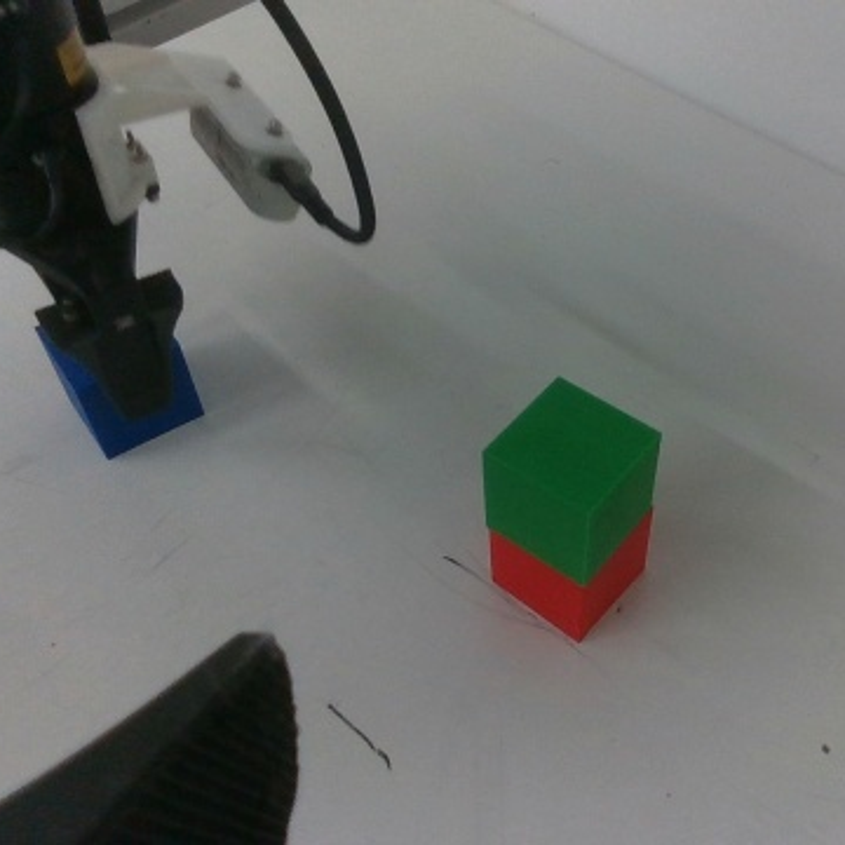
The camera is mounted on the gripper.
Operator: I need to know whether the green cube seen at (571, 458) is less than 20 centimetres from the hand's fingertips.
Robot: No
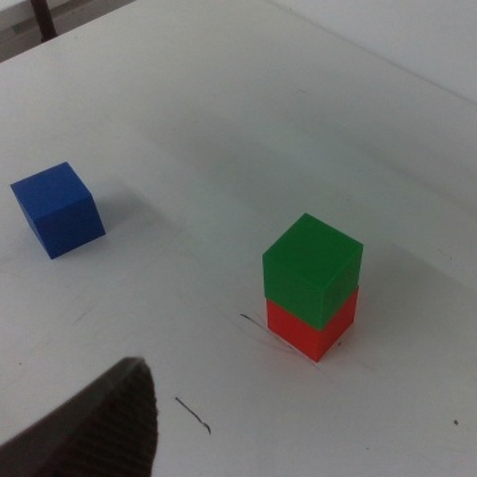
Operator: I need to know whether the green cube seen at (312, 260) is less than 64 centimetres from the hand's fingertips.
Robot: Yes
